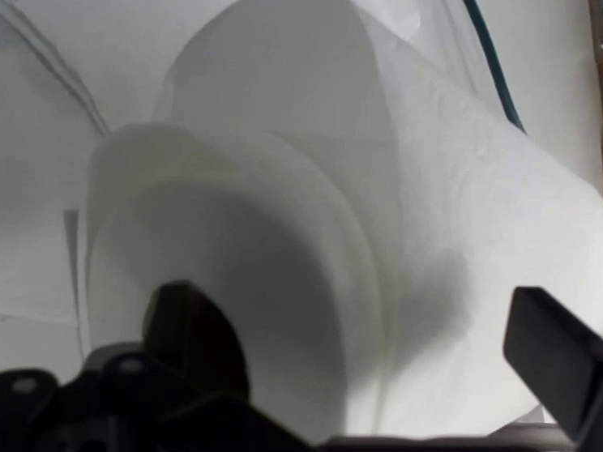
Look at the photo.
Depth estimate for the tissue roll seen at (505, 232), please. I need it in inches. 8.0 in
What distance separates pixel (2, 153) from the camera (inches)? 7.3 in
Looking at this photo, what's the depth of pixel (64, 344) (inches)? 7.5 in
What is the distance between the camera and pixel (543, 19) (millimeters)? 771 mm
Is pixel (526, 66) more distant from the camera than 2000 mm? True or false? False
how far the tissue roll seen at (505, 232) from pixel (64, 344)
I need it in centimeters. 15.0 cm
